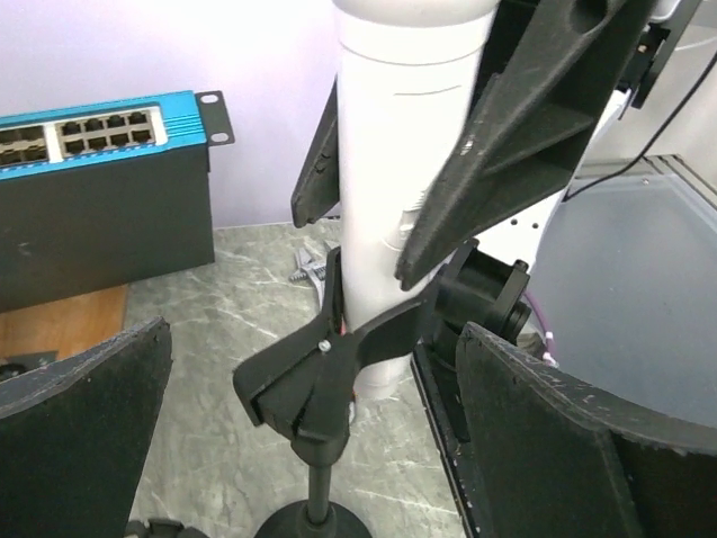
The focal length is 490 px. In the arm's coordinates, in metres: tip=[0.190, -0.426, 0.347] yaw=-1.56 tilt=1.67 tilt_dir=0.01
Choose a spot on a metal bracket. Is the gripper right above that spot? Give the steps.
Metal bracket: pixel (220, 135)
Going straight down, the gripper lands at: (314, 358)
Offset right in the image ≈ -0.075 m
Offset up in the image ≈ 0.215 m
Image right, in the arm's axes = (cos(yaw), sin(yaw)) = (cos(-1.56), sin(-1.56)) = (0.011, -1.000)
Image up, in the arm's axes = (-sin(yaw), cos(yaw)) = (1.000, 0.011)
Move = offset right × image right + offset up × image up = -0.075 × (0.011, -1.000) + 0.215 × (1.000, 0.011) = (0.214, 0.077) m
Goal = tip + move = (0.190, -0.426) + (0.214, 0.077) = (0.404, -0.349) m
Distance to move = √(0.214² + 0.077²) = 0.227 m
Lined up (within 0.02 m)? 0.227 ≥ 0.02, so no
